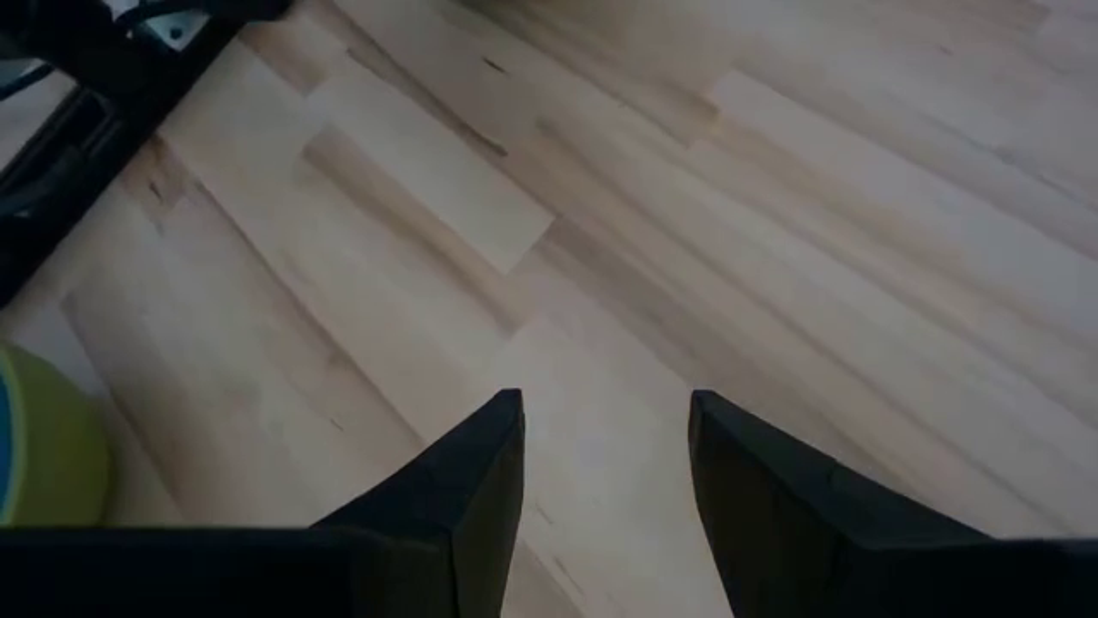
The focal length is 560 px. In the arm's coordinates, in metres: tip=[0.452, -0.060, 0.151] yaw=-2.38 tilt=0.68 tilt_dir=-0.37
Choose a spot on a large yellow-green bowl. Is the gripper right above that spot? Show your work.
Large yellow-green bowl: pixel (55, 460)
Where the gripper would land: (690, 434)
Offset right in the image ≈ -0.321 m
Offset up in the image ≈ -0.013 m
Image right, in the arm's axes = (cos(yaw), sin(yaw)) = (cos(-2.38), sin(-2.38)) = (-0.724, -0.690)
Image up, in the arm's axes = (-sin(yaw), cos(yaw)) = (0.690, -0.724)
Move = offset right · image right + offset up · image up = -0.321 · (-0.724, -0.690) + (-0.013) · (0.690, -0.724) = (0.223, 0.231) m
Target = tip + move = (0.452, -0.060) + (0.223, 0.231) = (0.675, 0.171) m
Length of the move = √(0.223² + 0.231²) = 0.321 m
Lined up (within 0.02 m)? 0.321 ≥ 0.02, so no
